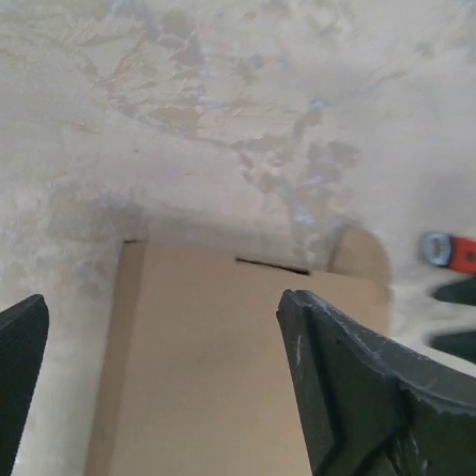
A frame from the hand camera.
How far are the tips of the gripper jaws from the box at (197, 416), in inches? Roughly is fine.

The box at (197, 416) sits 6 in from the gripper's fingertips.

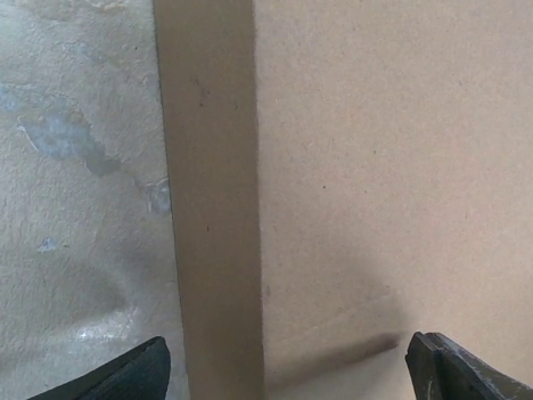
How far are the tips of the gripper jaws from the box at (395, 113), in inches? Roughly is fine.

The box at (395, 113) sits 3 in from the gripper's fingertips.

